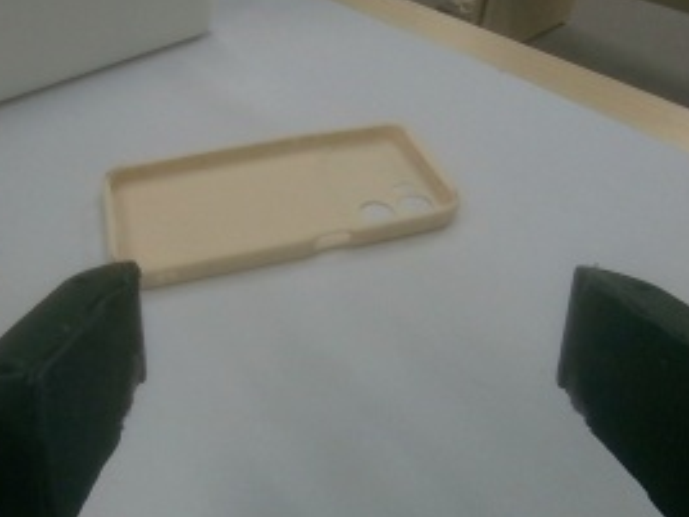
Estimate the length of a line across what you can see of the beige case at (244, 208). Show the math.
Real span ≈ 16.9 cm
Endpoints: (106, 233), (440, 173)
Span in pixels = √((440 − 106)² + (233 − 173)²) = 339 px
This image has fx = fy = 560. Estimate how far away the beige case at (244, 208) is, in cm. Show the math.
Distance from the camera = focal length × real span / span in pixels = 560 × 16.9 / 339 = 27.9 cm
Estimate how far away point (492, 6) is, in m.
1.709
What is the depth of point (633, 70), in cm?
184.4
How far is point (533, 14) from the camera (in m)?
1.892
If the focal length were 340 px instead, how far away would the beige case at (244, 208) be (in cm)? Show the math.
Distance from the camera = focal length × real span / span in pixels = 340 × 16.9 / 339 = 16.9 cm
